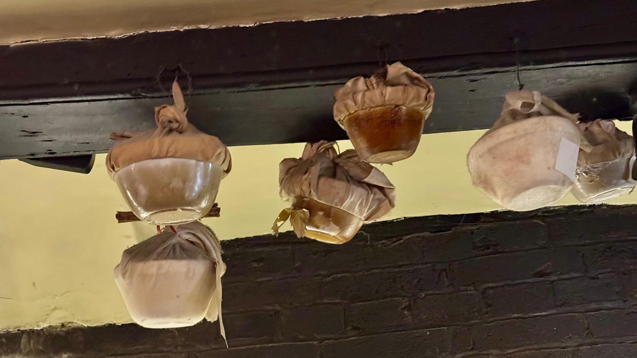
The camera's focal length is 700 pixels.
Prompt: Distance, the white paper label at (567, 158) to the hanging cloth-wrapped pudding at (169, 166) (centimeters)?
Response: around 54.7cm

Prompt: The white paper label at (567, 158) — depth (centimeters)?
Response: around 95.0cm

Prompt: How far is the orange-brown stained cloth at (167, 141) away from pixel (170, 273) (centimeters)?
Response: around 23.1cm

Prompt: Camera-to-hanging cloth-wrapped pudding at (169, 166) range (centimeters)?
Response: around 96.2cm

Prompt: Distance of pixel (170, 273) from camera < 200cm?
Response: yes

